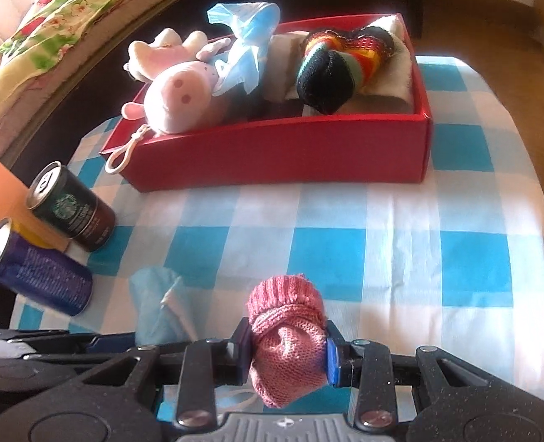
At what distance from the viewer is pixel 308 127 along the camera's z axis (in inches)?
7.77

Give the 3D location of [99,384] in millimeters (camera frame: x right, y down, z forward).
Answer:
(-46, 41, 64)

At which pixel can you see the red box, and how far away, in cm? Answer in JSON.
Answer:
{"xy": [283, 153], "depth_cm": 22.6}

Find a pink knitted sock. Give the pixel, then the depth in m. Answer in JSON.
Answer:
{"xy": [287, 340], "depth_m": 0.109}

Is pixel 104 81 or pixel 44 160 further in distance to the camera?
pixel 104 81

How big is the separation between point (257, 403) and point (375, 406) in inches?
5.78

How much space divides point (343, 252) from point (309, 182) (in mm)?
68

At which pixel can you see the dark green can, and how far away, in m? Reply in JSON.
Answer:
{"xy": [72, 209], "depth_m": 0.244}

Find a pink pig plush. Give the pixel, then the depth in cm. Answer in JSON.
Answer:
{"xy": [179, 95], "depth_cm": 19.0}

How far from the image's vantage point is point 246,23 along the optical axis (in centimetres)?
21.1

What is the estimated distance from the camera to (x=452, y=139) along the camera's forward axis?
234 mm

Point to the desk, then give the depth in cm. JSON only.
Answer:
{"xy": [407, 232], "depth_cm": 20.7}

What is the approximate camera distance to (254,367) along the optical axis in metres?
0.112

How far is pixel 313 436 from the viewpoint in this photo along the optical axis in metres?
0.048

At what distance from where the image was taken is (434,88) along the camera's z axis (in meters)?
0.272

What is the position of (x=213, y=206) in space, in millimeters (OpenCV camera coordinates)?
(-52, -13, 273)

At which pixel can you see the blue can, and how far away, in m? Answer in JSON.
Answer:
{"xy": [35, 272], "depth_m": 0.199}

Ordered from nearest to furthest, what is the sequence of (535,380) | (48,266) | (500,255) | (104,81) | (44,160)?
(535,380)
(500,255)
(48,266)
(44,160)
(104,81)

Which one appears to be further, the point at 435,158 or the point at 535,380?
the point at 435,158

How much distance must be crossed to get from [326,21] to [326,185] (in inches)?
7.46

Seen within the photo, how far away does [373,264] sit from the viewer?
0.203m

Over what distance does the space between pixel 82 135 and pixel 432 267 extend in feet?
2.138

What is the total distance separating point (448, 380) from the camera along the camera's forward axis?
0.068m
